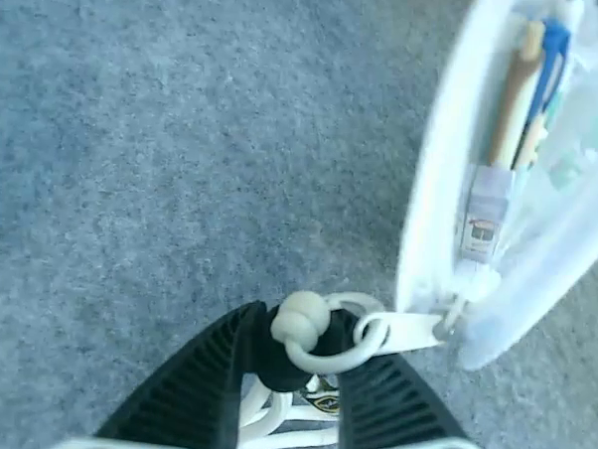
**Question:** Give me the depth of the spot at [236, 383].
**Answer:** 9.7 cm

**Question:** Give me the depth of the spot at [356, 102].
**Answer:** 29.4 cm

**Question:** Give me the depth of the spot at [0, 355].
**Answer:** 16.3 cm

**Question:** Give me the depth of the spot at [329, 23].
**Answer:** 32.1 cm

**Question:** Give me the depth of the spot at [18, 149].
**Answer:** 20.0 cm

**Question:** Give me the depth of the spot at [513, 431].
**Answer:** 23.0 cm

